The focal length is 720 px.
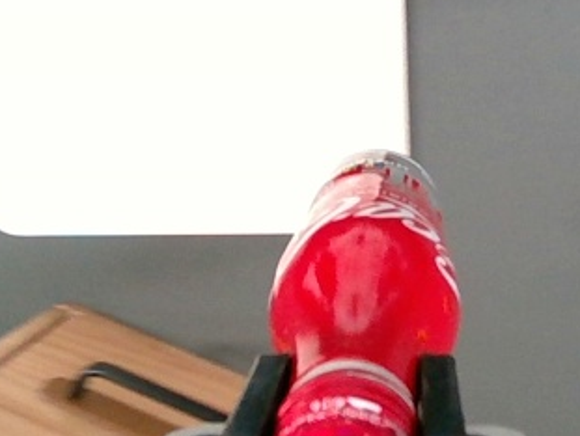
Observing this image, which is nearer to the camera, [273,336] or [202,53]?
[273,336]

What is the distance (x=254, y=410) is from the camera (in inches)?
5.22

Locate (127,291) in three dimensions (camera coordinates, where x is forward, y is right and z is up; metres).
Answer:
(0.680, -0.143, -0.065)

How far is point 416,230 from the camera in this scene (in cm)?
18.7

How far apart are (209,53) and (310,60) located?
8.6cm

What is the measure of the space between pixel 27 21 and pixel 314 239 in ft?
1.750

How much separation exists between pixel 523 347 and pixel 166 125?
366mm

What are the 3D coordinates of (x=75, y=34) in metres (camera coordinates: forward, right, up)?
(0.631, -0.182, 0.158)

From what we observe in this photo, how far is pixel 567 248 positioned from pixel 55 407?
0.417 meters

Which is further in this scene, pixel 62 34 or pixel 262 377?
pixel 62 34

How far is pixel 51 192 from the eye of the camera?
670 millimetres

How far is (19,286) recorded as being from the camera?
0.697 metres

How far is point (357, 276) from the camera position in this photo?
0.556 feet

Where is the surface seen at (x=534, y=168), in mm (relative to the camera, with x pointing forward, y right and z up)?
(584, 205, 41)

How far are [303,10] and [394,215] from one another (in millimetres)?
434

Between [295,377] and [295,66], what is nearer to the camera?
[295,377]

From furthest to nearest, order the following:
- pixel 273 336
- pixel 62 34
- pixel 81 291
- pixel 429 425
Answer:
pixel 81 291 > pixel 62 34 > pixel 273 336 > pixel 429 425

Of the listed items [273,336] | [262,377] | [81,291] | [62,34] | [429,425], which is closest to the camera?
[429,425]

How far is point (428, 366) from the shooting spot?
0.142 m

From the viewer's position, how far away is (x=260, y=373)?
0.479 ft

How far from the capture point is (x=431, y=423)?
123 millimetres

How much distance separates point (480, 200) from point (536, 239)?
59 millimetres

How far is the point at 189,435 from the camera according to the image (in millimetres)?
124
